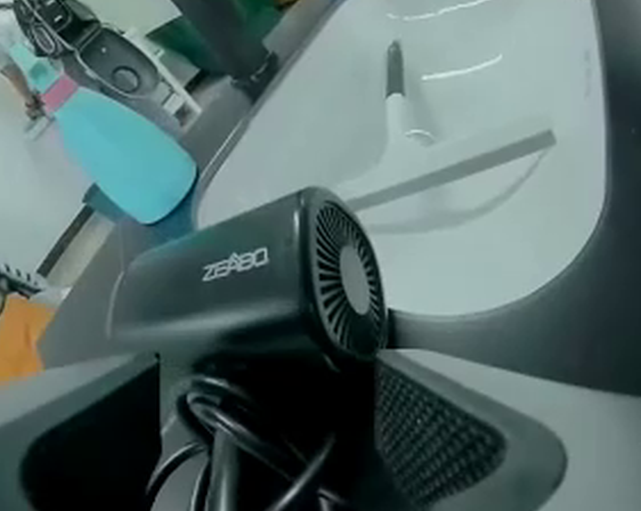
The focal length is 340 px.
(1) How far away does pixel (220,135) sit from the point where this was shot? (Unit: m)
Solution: 0.343 metres
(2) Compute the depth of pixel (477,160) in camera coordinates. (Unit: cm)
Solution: 27.3 centimetres
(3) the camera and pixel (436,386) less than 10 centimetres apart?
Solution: yes
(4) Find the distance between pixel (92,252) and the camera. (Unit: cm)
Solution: 212.1 centimetres
